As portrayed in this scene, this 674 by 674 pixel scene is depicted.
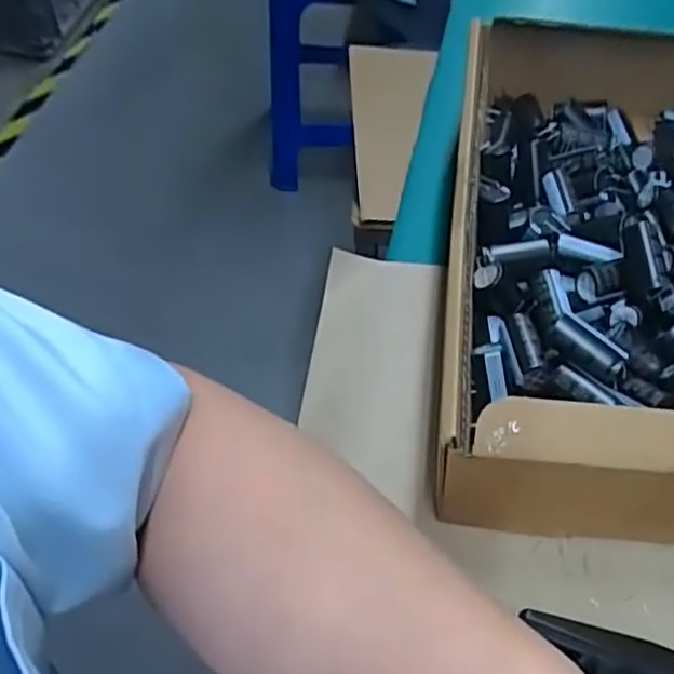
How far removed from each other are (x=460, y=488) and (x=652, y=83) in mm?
350

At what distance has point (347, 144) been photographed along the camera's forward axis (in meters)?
1.578

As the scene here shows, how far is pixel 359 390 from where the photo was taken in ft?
1.252

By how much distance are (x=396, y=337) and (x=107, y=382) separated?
0.585ft

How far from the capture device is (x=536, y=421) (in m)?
0.267

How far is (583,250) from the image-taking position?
0.363m

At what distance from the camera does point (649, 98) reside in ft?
1.628

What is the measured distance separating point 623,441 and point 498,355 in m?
0.073

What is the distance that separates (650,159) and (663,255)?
137mm

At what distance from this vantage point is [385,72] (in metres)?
1.182

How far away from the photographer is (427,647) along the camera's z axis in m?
0.221

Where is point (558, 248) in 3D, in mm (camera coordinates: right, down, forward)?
(119, -45, 367)

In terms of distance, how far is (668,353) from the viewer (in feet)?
1.019

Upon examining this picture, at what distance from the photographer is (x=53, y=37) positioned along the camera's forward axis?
6.437 feet

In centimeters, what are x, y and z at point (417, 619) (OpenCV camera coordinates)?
(2.8, 9.9, 22.9)

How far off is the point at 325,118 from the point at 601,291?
138.8 cm

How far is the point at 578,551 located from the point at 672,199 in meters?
0.195

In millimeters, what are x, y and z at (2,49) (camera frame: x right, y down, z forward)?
(-802, -682, 2016)
